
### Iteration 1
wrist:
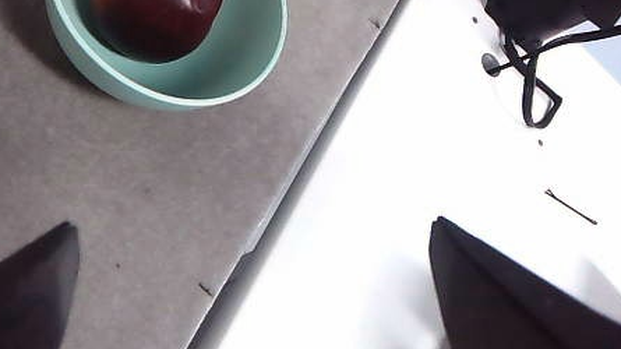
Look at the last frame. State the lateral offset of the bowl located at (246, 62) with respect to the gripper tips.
Left: 6 millimetres


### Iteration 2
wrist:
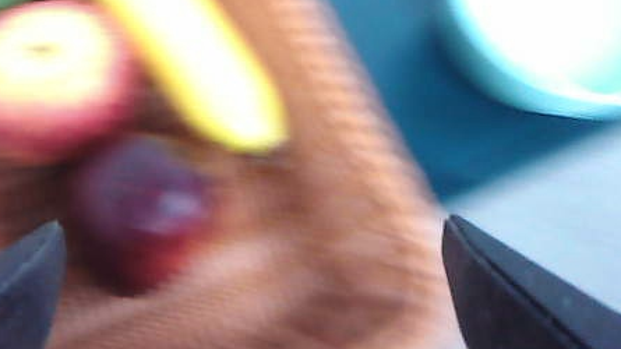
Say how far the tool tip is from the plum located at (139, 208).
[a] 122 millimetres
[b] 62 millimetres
[a] 122 millimetres

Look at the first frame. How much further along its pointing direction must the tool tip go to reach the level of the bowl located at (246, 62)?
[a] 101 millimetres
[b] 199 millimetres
[b] 199 millimetres

